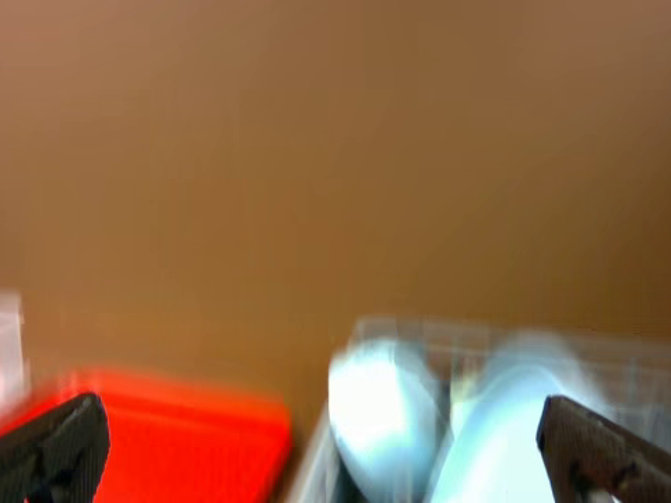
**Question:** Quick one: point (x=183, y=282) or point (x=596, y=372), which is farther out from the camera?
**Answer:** point (x=183, y=282)

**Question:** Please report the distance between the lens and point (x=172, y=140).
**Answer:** 54.3 cm

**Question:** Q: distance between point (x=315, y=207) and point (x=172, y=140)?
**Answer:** 19.1 cm

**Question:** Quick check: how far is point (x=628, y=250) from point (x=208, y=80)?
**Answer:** 52.2 cm

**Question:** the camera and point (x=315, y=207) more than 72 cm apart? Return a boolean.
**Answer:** false

